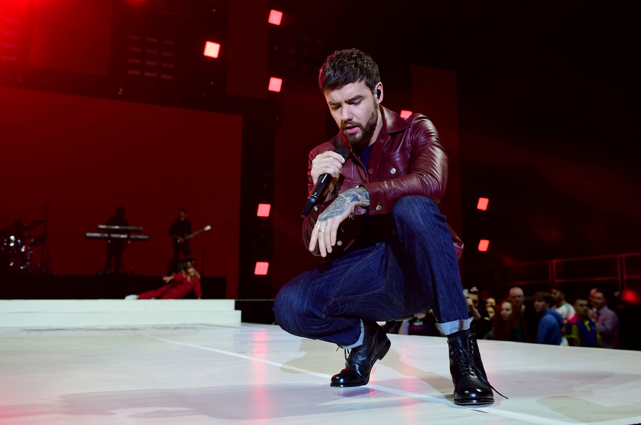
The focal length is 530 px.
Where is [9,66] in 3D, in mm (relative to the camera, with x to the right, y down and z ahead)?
(-3950, -1855, 6788)

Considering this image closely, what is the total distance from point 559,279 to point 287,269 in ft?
16.0

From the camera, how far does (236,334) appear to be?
11.5 feet

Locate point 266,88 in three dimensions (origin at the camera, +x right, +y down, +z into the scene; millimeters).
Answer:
(-825, -1896, 8204)

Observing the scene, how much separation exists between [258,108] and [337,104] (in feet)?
22.2

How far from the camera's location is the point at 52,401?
3.81 ft

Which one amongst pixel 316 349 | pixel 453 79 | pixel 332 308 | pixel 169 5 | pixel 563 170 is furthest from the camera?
pixel 453 79

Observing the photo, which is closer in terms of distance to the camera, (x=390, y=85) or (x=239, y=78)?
(x=390, y=85)

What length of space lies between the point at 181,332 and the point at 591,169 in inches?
180

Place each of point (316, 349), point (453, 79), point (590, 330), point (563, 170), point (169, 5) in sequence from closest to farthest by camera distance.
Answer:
point (316, 349) < point (590, 330) < point (563, 170) < point (169, 5) < point (453, 79)

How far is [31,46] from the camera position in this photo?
6953 mm

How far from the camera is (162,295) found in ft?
21.3

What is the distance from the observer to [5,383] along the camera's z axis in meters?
1.43

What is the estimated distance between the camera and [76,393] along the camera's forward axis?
1266mm

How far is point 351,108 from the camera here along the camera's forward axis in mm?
1401

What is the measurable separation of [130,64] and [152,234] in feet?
8.90

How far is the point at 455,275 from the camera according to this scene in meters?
1.16

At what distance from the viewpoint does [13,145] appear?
25.5 ft

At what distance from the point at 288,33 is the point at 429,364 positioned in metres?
6.03

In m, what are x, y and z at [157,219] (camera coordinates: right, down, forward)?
(-2.65, 0.11, 8.67)

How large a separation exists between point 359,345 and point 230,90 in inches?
283

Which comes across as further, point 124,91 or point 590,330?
point 124,91

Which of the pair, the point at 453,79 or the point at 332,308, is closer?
the point at 332,308
